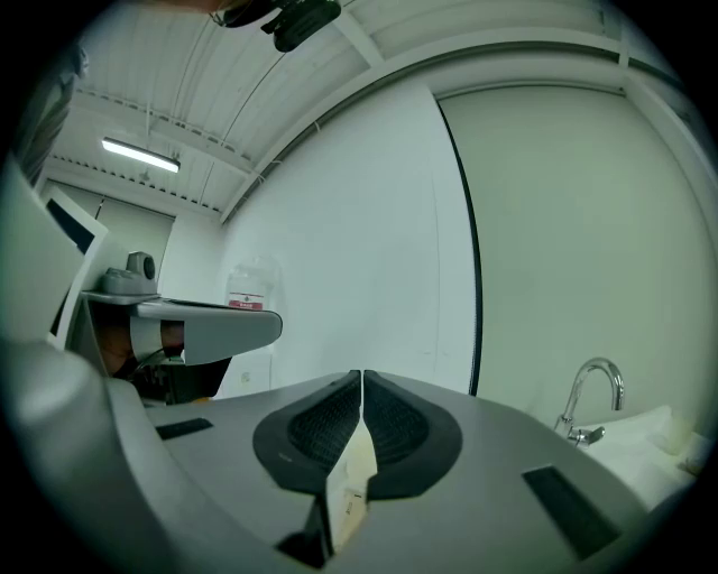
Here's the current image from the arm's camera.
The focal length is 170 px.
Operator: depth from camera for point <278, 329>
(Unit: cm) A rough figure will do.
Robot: 13 cm
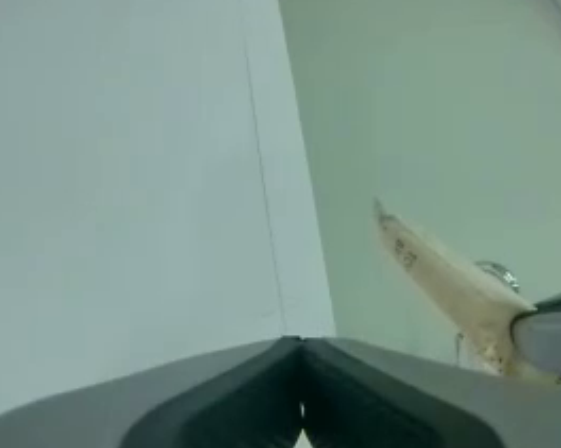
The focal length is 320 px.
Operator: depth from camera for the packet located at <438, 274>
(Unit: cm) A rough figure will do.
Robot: 18 cm
